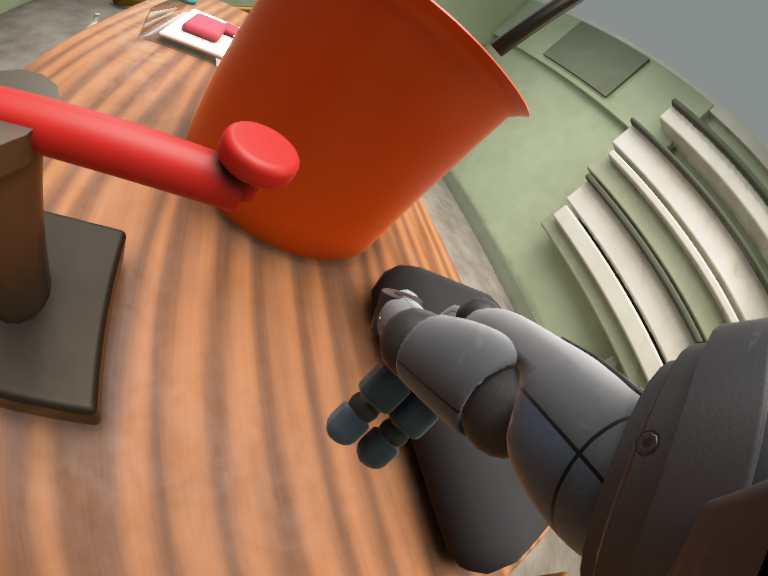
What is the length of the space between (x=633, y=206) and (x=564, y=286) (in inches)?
40.55

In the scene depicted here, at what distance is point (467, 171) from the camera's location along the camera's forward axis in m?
3.96

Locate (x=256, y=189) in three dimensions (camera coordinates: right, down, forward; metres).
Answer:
(-0.055, -0.043, 0.130)

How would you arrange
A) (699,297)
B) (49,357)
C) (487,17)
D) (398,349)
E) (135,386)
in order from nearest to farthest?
(398,349) → (49,357) → (135,386) → (699,297) → (487,17)

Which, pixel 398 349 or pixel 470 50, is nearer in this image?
pixel 398 349

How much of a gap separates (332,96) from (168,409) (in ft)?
0.93

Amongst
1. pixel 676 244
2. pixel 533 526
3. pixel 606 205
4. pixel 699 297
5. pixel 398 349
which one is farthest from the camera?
pixel 606 205

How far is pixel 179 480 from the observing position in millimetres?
172

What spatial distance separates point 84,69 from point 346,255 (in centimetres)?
53.0

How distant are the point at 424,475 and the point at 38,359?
336 mm

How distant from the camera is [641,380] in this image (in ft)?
6.30

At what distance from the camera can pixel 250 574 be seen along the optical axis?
15.9cm

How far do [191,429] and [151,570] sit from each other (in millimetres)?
114

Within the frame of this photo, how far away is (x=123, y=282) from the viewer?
220 mm

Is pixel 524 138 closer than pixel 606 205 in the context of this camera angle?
No

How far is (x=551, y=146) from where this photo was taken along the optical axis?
3.11m

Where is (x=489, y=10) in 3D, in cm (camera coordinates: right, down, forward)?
(157.9, -415.4, 350.8)

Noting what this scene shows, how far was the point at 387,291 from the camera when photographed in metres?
0.13

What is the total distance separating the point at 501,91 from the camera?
0.25 metres

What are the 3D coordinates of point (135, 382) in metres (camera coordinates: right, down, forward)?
(-0.185, 0.070, 0.189)

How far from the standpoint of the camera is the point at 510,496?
0.25m

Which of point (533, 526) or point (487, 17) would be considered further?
point (487, 17)

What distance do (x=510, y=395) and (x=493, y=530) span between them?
10.38 inches
